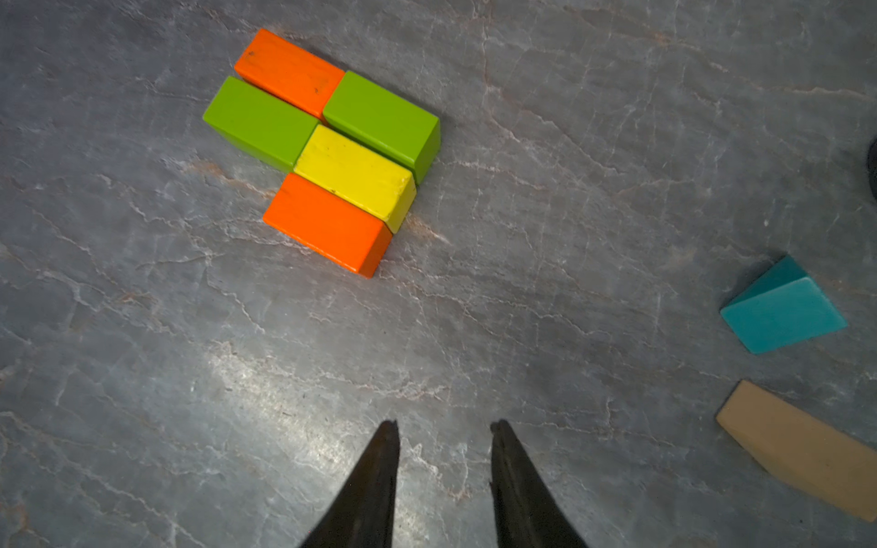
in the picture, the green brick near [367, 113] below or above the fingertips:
above
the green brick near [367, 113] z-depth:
17.4 cm
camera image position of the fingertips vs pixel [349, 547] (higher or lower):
higher
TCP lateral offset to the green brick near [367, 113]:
4.3 cm to the left
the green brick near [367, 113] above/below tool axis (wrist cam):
8.3 cm up
